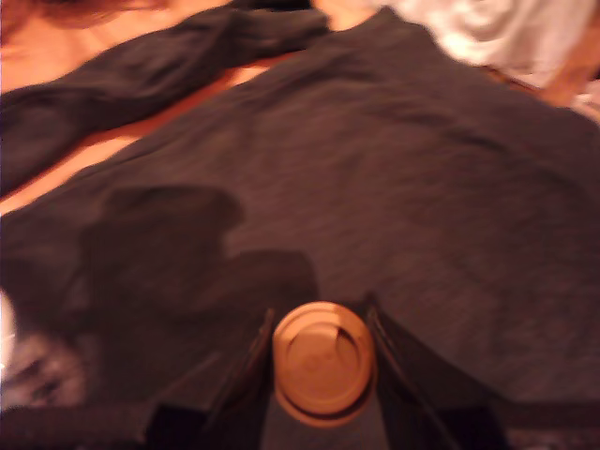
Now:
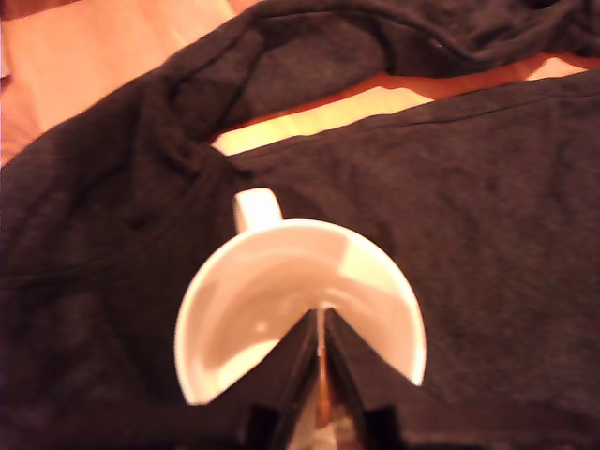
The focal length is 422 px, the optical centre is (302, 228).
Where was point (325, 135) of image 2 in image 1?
[36, 202]
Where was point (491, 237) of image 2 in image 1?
[195, 231]
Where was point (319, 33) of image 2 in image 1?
[15, 123]
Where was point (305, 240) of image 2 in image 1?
out of view
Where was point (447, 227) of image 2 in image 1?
[155, 237]
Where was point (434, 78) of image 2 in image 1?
[139, 120]
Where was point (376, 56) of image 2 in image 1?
[71, 123]
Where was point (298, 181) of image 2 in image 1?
[14, 249]
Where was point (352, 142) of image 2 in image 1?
[61, 199]
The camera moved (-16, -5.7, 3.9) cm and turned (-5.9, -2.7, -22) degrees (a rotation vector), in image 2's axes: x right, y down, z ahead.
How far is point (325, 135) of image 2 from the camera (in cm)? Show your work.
Same point in image 1: (36, 202)
Lens distortion: small
Corrected for the turn = (36, 202) rotated by (5.9, 2.7, 22) degrees = (94, 66)
Shift in x = 94 − 325 = -231 px
Pixels from centre = 94 − 302 = -208 px
Depth = (focal length × move right − pixels from centre × move ahead) ÷ shift = (422 × (-16) − (-208) × 3.9) ÷ (-231) = (-6752 − (-811.2)) ÷ (-231) = -5940.8 ÷ (-231) = 25.7 cm
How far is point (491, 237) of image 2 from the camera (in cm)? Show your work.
Same point in image 1: (195, 231)
Lens distortion: small
Corrected for the turn = (195, 231) rotated by (5.9, 2.7, 22) degrees = (229, 152)
Shift in x = 229 − 491 = -262 px
Pixels from centre = 229 − 302 = -73 px
Depth = (focal length × move right − pixels from centre × move ahead) ÷ shift = (422 × (-16) − (-73) × 3.9) ÷ (-262) = (-6752 − (-284.7)) ÷ (-262) = -6467.3 ÷ (-262) = 24.7 cm
